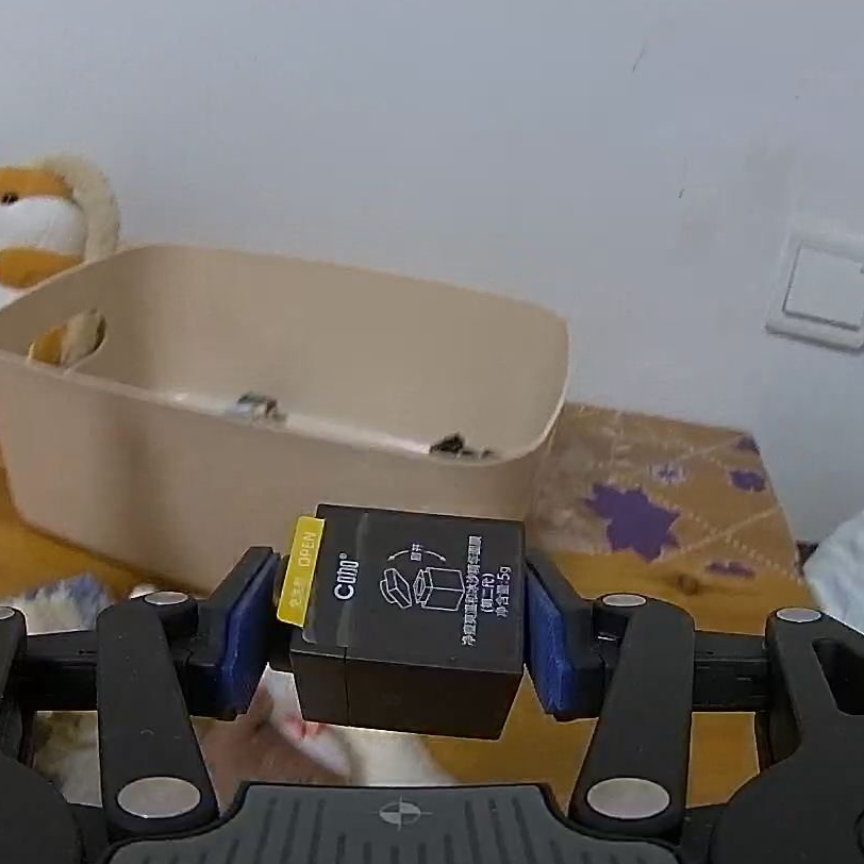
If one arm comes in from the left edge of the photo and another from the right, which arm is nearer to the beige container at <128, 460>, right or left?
left
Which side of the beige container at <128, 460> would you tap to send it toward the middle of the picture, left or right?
left
